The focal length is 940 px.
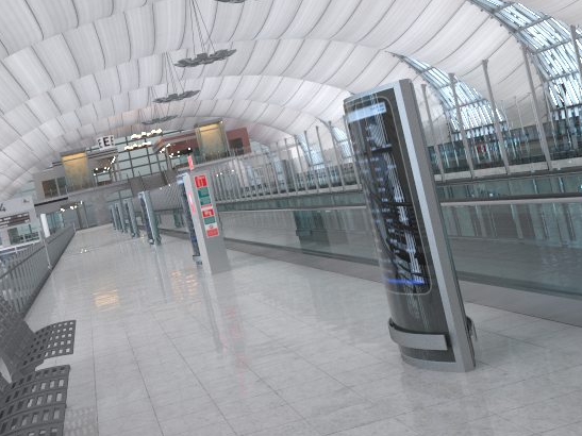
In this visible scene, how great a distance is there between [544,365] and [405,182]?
138 centimetres

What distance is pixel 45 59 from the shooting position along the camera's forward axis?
197ft

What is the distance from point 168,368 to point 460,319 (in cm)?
329

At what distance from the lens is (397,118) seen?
19.7 feet

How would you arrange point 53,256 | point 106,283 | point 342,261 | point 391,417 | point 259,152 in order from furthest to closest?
point 53,256 > point 259,152 > point 106,283 > point 342,261 > point 391,417

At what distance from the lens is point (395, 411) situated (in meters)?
5.50

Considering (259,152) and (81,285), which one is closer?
(81,285)

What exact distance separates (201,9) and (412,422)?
58.8m

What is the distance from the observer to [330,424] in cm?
550

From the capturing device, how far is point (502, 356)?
6.22 meters

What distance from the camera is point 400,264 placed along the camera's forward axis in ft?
20.6

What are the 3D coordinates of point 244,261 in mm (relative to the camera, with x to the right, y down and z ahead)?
(-891, 814, 17881)

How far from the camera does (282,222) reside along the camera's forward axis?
52.4 feet

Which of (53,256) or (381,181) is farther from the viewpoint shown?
(53,256)

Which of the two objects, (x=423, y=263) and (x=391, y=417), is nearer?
(x=391, y=417)

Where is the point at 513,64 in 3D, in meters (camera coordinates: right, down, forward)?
(2.34, -1.63, 10.07)

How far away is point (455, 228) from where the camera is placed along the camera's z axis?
8600mm

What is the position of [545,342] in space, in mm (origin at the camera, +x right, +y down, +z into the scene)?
(1667, 819, 6351)

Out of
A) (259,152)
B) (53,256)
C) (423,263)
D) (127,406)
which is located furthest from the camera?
(53,256)

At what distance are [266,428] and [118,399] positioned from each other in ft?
7.20

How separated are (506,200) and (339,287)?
4.10 m

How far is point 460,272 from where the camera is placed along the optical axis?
8.76 meters

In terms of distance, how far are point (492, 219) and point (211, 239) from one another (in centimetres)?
927
